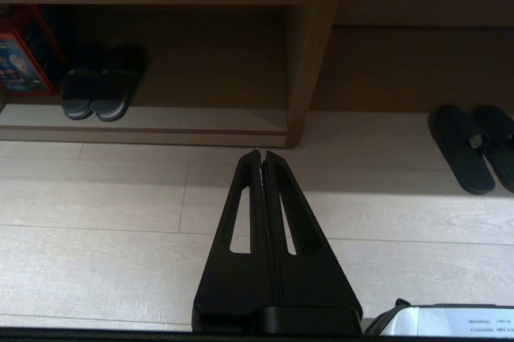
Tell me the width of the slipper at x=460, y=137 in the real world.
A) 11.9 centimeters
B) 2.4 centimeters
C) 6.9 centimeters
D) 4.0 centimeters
A
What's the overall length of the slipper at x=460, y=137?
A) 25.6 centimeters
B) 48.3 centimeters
A
